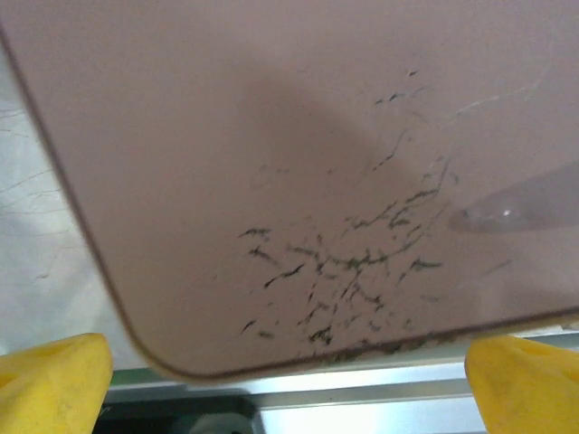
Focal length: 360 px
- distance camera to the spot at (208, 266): 2.5 inches.
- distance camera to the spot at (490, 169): 2.1 inches.
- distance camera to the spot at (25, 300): 7.0 inches.
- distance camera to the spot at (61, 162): 2.4 inches.
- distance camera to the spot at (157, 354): 2.7 inches.
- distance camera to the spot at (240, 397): 7.0 inches.
